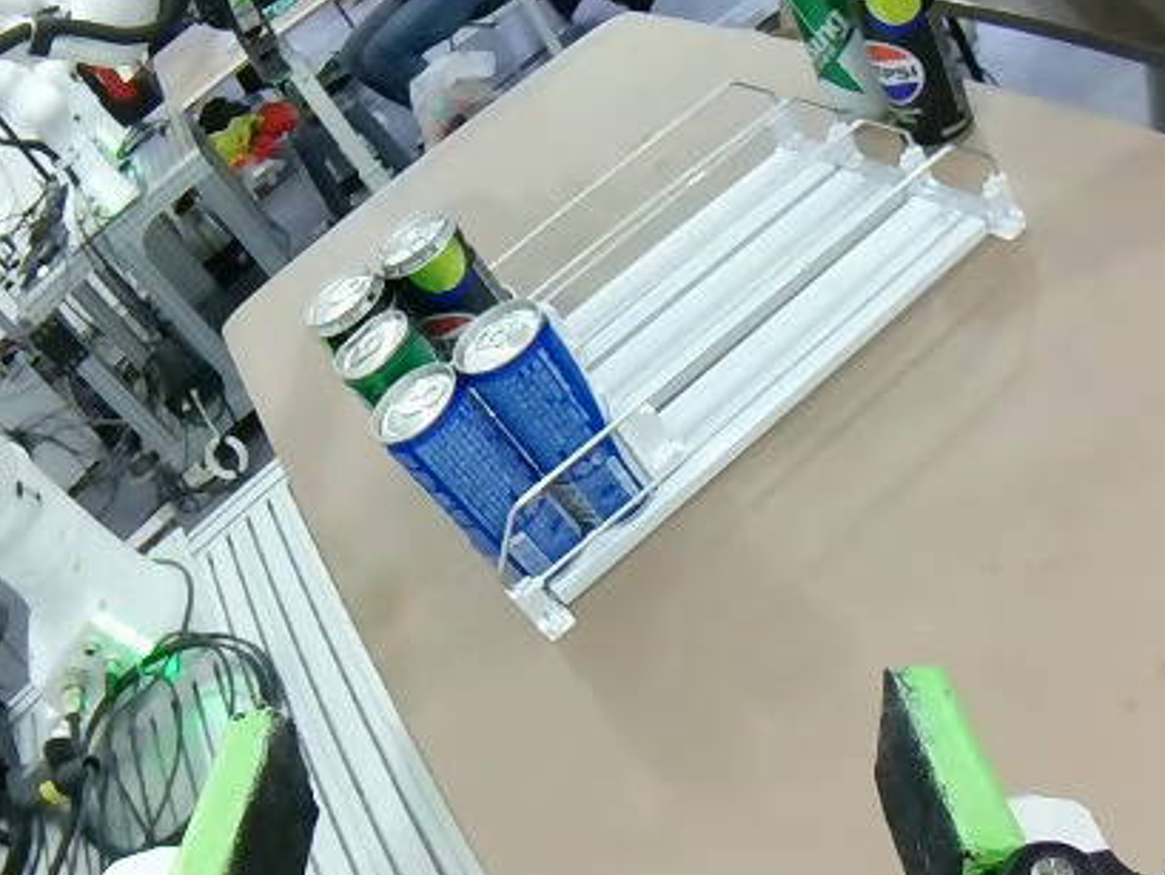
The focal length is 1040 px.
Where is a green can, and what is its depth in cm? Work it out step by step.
Pixel: (388, 346)
Opposite edges: (343, 381), (416, 331)
Size in the image = √((416 - 343)² + (381 - 331)²) = 88 px
Actual size ≈ 4.9 cm
Distance = focal length · actual size / size in the image = 1040 · 4.9 / 88 = 57.9 cm
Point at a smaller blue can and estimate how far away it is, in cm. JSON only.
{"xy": [431, 423], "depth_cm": 49.1}
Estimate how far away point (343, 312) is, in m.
0.602
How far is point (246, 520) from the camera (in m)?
1.055
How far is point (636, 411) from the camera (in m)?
0.578
